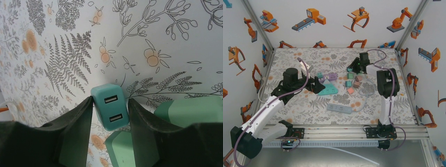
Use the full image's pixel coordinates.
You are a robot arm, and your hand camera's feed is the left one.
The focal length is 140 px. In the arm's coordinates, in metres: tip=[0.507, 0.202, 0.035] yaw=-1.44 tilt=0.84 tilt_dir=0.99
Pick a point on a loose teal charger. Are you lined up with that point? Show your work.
Loose teal charger: at (108, 104)
Spot straight below the gripper: (110, 100)
Error right in the image ≈ 0.009 m
Error up in the image ≈ 0.003 m
Image right, in the arm's axes = (cos(yaw), sin(yaw)) = (cos(-1.44), sin(-1.44)) = (0.130, -0.991)
Image up, in the arm's axes = (-sin(yaw), cos(yaw)) = (0.991, 0.130)
Move = error right × image right + error up × image up = 0.009 × (0.130, -0.991) + 0.003 × (0.991, 0.130) = (0.004, -0.009) m
Target = tip + move = (0.507, 0.202) + (0.004, -0.009) = (0.511, 0.193) m
Distance to move = √(0.004² + (-0.009)²) = 0.010 m
Lined up (within 0.02 m)? 0.010 < 0.02, so yes
